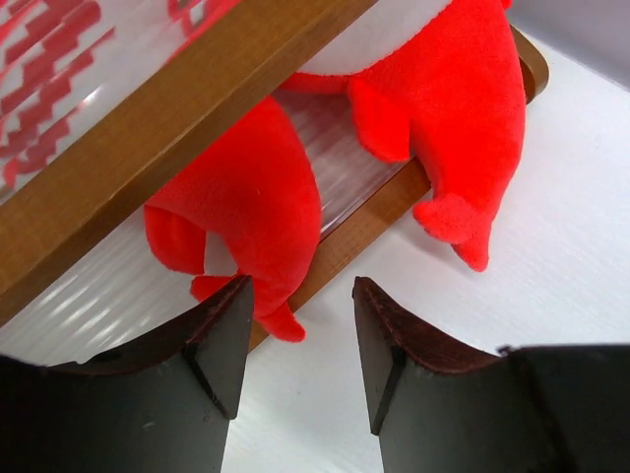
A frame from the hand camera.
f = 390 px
Looking at this photo, is the surface at [120, 256] or the surface at [275, 331] farther from where the picture was taken? Use a full sentence. Of the surface at [120, 256] and the surface at [275, 331], the more remote from the camera is the surface at [120, 256].
Looking at this photo, is the surface at [288, 293] or the surface at [523, 282] farther from where the picture was taken? Use a full sentence. Of the surface at [288, 293] and the surface at [523, 282], the more remote from the camera is the surface at [523, 282].
Looking at this photo, is the surface at [140, 148] or the surface at [334, 443] farther from where the picture was taken? Use a full sentence. Of the surface at [140, 148] and the surface at [334, 443], the more remote from the camera is the surface at [334, 443].
How far away does the surface at [268, 227] sit from the point where this was shot? Use a full sentence. Along the camera's viewing axis, the surface at [268, 227] is 0.171 meters out.
Between the surface at [140, 148] and the surface at [334, 443], how far is it? Use a full sentence. The segment joining the surface at [334, 443] and the surface at [140, 148] has a length of 0.205 meters.
How far off is the surface at [288, 293] from the surface at [268, 227]? Use a full sentence. The surface at [268, 227] and the surface at [288, 293] sit about 0.043 meters from each other.
Can you measure the surface at [275, 331] to the surface at [523, 282]? Use a full sentence. The segment joining the surface at [275, 331] and the surface at [523, 282] has a length of 0.152 meters.
